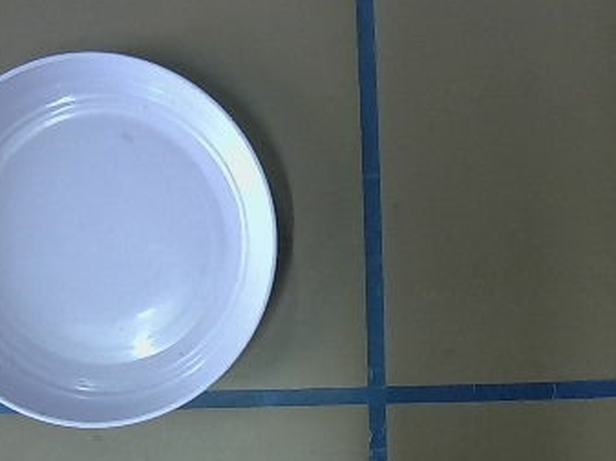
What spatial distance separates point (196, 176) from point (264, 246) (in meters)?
0.057

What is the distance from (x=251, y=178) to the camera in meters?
0.462

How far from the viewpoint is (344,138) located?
476 mm

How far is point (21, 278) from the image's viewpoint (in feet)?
1.570

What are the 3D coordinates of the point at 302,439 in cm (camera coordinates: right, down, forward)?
(-0.3, 11.8, 47.2)

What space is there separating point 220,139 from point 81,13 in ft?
0.357

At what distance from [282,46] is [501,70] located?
0.122m

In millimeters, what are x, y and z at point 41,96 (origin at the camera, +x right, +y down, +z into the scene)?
(-145, -73, 469)

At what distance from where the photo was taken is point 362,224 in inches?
18.65

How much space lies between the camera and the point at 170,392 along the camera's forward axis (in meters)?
0.457

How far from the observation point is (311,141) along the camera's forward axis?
1.564 feet

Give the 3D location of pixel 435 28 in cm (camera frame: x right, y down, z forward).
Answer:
(7.1, -11.1, 47.5)

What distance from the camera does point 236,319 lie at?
0.461m

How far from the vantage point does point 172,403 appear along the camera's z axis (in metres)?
0.450

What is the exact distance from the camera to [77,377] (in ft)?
1.544

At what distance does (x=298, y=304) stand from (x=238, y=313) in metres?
0.035

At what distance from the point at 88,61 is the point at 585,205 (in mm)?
281

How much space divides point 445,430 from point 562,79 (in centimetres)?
20.5
